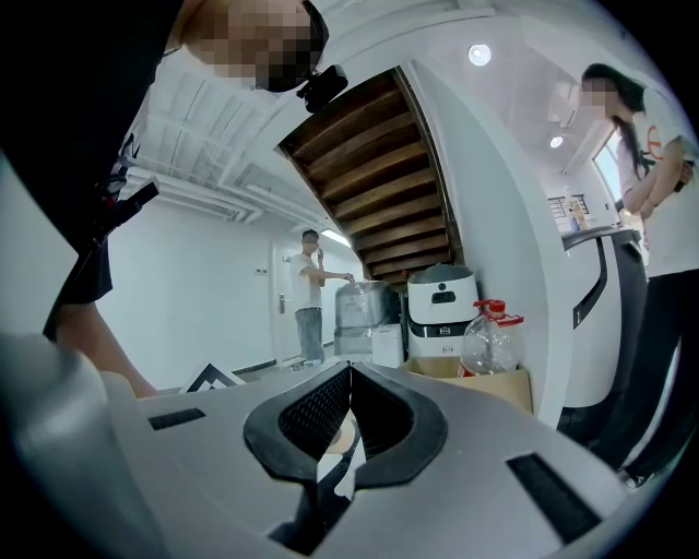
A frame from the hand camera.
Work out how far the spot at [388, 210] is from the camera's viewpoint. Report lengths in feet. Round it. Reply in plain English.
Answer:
Its depth is about 6 feet.
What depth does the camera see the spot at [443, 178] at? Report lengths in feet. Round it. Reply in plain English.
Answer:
Close to 5 feet.
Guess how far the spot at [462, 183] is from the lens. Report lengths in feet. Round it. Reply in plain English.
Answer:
About 3 feet from the camera.
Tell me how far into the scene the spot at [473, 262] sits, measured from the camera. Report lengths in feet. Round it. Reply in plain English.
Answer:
Around 4 feet.
